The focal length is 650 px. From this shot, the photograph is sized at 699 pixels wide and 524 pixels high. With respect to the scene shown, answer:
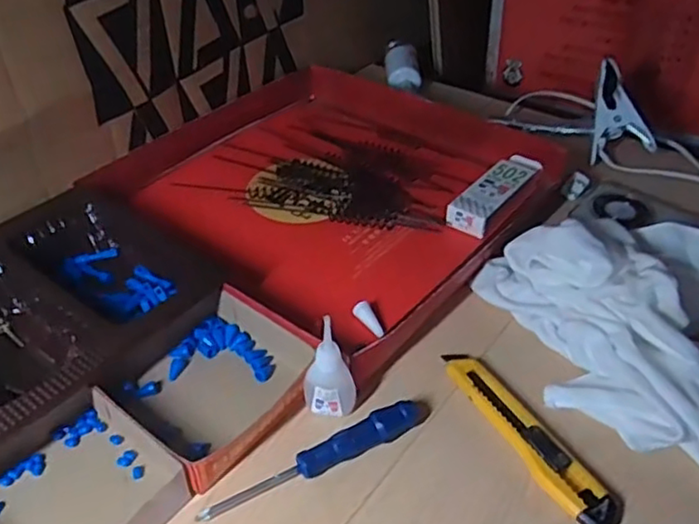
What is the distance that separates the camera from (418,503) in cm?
40.4

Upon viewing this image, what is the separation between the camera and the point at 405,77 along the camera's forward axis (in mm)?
790

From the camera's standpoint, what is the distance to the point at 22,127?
534mm

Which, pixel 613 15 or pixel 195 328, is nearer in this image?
pixel 195 328

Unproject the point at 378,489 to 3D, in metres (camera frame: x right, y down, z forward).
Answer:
(0.019, 0.146, 0.415)

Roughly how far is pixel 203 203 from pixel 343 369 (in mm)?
283

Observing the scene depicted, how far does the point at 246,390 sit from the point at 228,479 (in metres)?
0.077

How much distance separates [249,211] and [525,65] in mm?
480

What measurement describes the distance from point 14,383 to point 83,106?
0.249m

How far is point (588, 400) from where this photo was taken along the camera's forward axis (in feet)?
1.485

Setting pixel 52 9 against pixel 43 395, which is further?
pixel 52 9

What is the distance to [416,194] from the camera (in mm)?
649

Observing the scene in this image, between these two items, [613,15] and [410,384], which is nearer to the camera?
[410,384]

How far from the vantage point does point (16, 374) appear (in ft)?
1.604

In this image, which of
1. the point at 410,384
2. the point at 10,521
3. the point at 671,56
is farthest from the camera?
the point at 671,56

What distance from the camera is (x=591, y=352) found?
1.542 ft

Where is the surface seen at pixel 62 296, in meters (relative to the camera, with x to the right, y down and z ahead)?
(-0.216, 0.026, 0.488)

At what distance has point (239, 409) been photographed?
0.472 m

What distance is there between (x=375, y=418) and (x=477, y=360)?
100mm

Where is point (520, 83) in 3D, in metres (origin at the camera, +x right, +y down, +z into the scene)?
(0.240, -0.251, 0.909)

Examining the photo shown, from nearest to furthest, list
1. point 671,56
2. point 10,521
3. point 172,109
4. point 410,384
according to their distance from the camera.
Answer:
1. point 10,521
2. point 410,384
3. point 172,109
4. point 671,56

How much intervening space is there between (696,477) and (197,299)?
38.0 centimetres

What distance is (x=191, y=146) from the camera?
691mm
